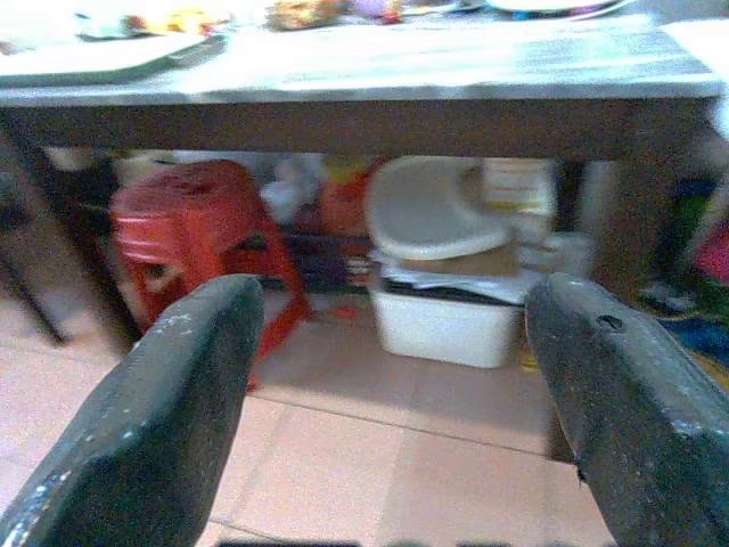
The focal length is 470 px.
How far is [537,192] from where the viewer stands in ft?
3.245

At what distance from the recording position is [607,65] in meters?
0.488

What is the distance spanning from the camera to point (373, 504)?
82.0 cm

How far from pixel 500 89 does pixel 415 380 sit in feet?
2.257

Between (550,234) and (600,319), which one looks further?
(550,234)

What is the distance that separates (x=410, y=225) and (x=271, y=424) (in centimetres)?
50.9

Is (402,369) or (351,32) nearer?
(351,32)

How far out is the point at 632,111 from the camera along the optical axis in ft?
1.506

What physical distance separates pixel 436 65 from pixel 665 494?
564 mm

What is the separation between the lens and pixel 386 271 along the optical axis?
953 millimetres

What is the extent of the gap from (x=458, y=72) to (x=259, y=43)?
18.25 inches

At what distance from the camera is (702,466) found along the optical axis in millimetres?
54

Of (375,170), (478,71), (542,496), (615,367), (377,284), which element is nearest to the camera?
(615,367)

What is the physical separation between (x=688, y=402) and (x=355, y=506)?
2.826 feet

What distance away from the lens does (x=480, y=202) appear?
1026 millimetres

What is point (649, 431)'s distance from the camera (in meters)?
0.061

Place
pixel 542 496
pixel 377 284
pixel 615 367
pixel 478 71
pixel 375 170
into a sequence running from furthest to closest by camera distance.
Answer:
pixel 375 170 > pixel 377 284 > pixel 542 496 > pixel 478 71 > pixel 615 367

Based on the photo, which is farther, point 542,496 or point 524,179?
point 524,179

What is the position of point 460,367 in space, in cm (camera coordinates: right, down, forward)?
(20.3, 21.3, 103.0)

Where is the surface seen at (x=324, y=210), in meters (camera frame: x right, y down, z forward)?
(-0.112, -0.152, 1.158)

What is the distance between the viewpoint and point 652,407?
0.060 m

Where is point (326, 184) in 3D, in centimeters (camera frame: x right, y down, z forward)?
(-10.5, -21.5, 114.7)

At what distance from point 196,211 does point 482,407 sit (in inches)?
26.60
